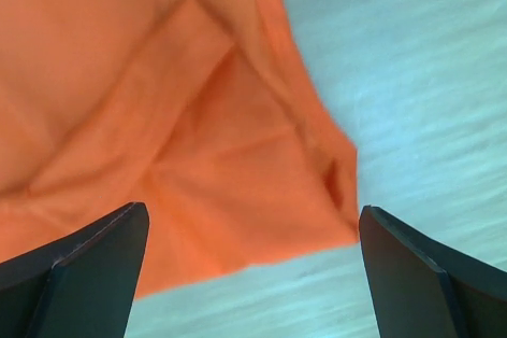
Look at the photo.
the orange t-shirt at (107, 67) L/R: Left.
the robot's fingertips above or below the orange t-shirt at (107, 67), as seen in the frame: Below.
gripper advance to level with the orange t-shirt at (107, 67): 0.119m.
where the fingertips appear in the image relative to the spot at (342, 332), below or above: Above.
